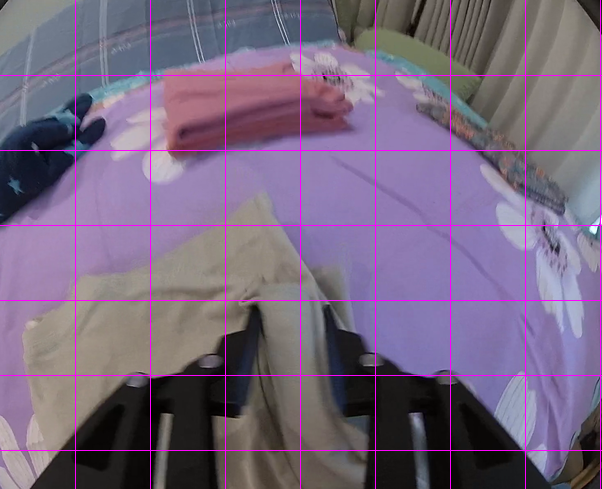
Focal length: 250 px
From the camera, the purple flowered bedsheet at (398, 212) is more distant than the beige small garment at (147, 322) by 68 millimeters.
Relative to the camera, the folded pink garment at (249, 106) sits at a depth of 214 millimeters.
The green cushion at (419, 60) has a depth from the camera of 663 millimeters.
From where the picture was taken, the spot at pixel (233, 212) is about 180 millimeters away.
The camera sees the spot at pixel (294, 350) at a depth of 102 millimeters.
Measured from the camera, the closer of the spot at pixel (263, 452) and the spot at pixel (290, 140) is the spot at pixel (263, 452).
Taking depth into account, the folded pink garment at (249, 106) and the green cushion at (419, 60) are 842 millimeters apart.
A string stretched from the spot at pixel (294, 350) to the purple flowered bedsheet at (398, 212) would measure 142 millimeters.
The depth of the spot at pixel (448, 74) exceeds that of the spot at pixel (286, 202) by 418 millimeters.
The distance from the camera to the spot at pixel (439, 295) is 158 millimeters.
